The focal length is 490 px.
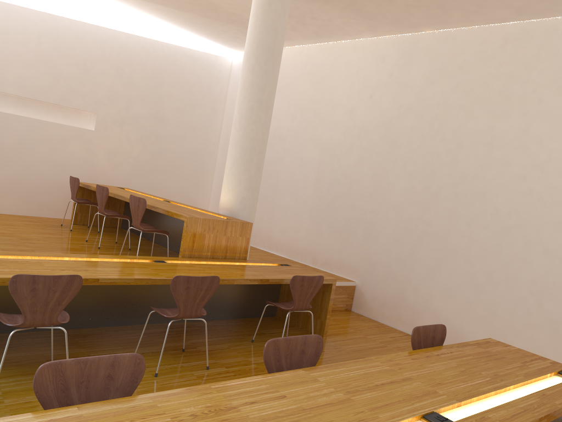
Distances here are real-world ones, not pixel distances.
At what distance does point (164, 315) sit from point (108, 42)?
17.8 ft

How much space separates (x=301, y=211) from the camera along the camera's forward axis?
702 cm

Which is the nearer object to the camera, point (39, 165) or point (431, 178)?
point (431, 178)

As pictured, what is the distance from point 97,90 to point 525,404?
695cm

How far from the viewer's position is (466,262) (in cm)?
507

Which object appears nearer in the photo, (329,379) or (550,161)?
(329,379)

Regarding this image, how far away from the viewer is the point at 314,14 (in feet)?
19.4

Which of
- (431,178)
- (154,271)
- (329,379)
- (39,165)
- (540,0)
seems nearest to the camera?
(329,379)

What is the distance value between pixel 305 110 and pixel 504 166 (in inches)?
123

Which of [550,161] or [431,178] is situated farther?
[431,178]

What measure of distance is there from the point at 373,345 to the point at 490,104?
2.74 m

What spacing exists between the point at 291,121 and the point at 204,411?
6.10 m

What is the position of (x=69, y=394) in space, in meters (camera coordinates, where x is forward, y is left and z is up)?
(1.67, 0.73, -0.63)

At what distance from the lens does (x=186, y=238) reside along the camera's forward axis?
4.49 m

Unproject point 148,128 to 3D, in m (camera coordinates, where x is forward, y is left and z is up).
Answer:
(7.93, 2.16, 1.34)

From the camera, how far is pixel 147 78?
7800 millimetres

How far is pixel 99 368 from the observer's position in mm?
1743

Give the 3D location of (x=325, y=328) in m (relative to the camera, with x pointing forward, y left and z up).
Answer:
(4.74, -0.44, -1.15)

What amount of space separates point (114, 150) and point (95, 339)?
4.50m

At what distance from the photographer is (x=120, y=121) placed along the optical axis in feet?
25.0

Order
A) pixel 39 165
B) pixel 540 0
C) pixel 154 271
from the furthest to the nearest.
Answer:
pixel 39 165 > pixel 540 0 > pixel 154 271

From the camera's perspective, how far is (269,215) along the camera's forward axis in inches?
298

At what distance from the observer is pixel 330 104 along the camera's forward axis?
6784 mm
